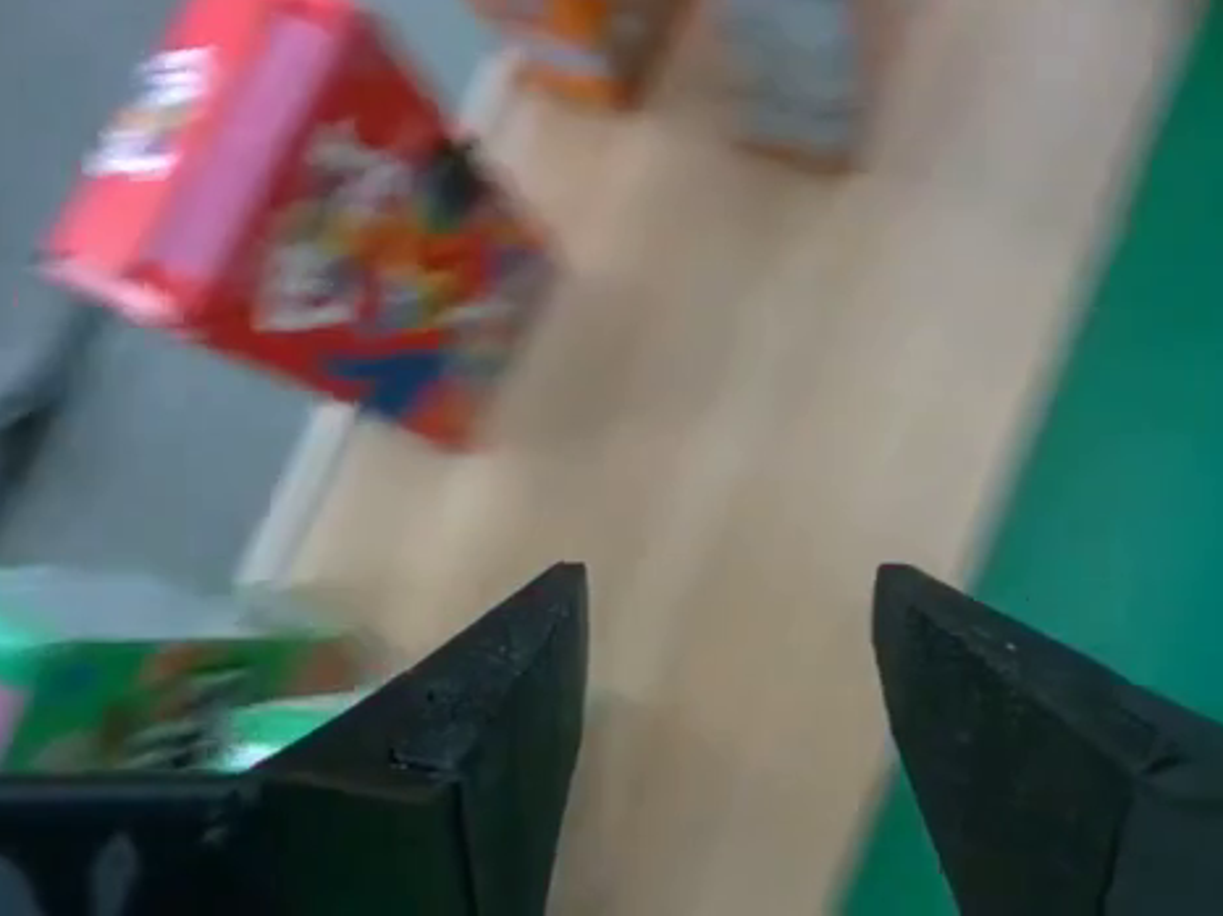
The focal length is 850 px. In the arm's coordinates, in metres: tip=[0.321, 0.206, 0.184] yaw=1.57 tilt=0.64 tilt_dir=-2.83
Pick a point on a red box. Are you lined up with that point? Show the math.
Red box: pixel (290, 224)
Going straight down, the gripper lands at: (804, 639)
Error right in the image ≈ -0.089 m
Error up in the image ≈ 0.076 m
Image right, in the arm's axes = (cos(yaw), sin(yaw)) = (cos(1.57), sin(1.57)) = (0.001, 1.000)
Image up, in the arm's axes = (-sin(yaw), cos(yaw)) = (-1.000, 0.001)
Move = error right * image right + error up * image up = -0.089 * (0.001, 1.000) + 0.076 * (-1.000, 0.001) = (-0.076, -0.089) m
Target = tip + move = (0.321, 0.206) + (-0.076, -0.089) = (0.245, 0.117) m
Distance to move = sqrt((-0.076)^2 + (-0.089)^2) = 0.117 m
Lined up (within 0.02 m)? 0.117 >= 0.02, so no
